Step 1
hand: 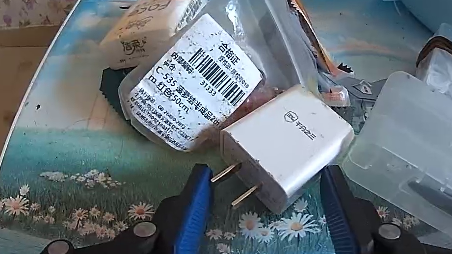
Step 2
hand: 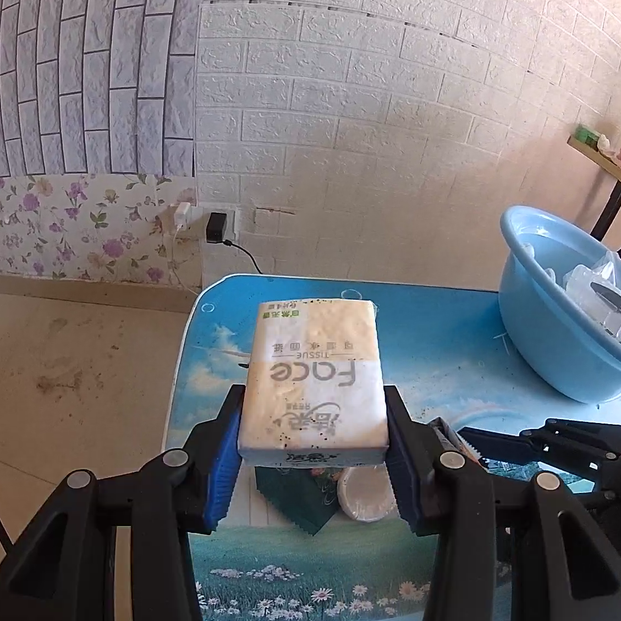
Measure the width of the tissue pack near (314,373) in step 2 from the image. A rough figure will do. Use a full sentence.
The tissue pack near (314,373) in step 2 is approximately 45 mm in width.
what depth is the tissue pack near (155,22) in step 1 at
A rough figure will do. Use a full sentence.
From the lens, the tissue pack near (155,22) in step 1 is about 142 mm away.
